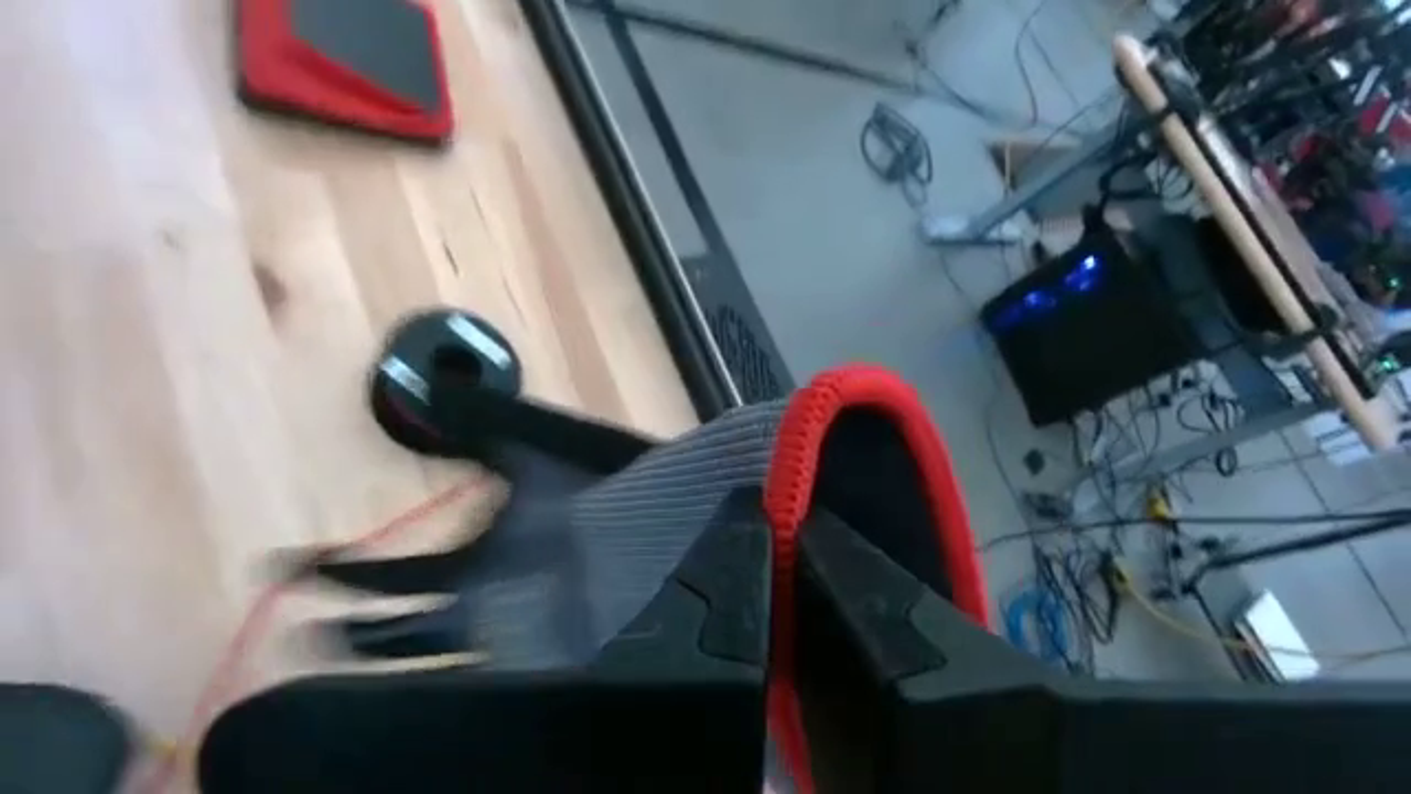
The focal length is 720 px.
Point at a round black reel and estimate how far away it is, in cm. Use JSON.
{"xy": [444, 342], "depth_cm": 34.7}
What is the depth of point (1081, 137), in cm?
404.9
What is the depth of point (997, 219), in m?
2.65
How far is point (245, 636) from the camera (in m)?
0.28
